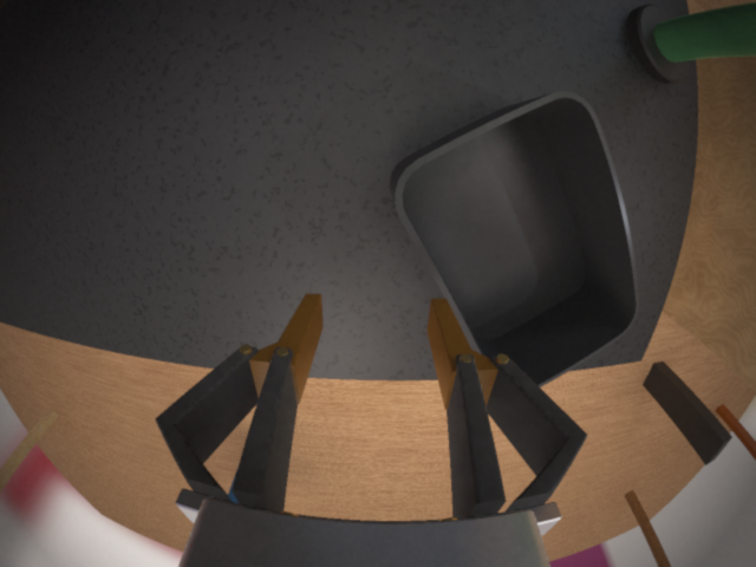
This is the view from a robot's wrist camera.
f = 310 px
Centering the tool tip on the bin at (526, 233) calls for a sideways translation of 131 millimeters to the right.
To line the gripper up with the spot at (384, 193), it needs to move 5 millimeters to the right.
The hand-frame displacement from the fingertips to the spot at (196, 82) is 158 millimeters to the left, 162 millimeters up and 105 millimeters forward.
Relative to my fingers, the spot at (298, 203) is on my left.
